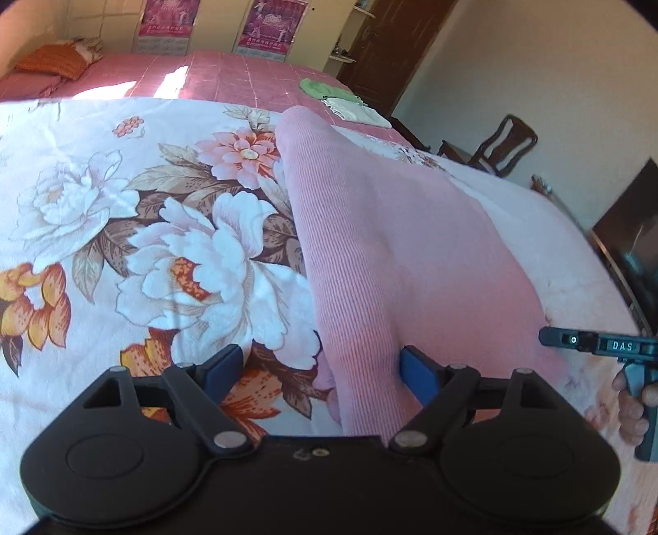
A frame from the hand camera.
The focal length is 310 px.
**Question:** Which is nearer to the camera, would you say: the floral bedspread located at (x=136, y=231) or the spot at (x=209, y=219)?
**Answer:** the floral bedspread located at (x=136, y=231)

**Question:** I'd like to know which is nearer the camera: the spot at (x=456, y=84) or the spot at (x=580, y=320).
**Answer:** the spot at (x=580, y=320)

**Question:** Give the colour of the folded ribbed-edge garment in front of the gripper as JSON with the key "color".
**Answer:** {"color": "pink"}

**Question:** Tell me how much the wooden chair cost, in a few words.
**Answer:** Can't tell from the photo.

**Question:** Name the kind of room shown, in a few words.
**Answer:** A bedroom.

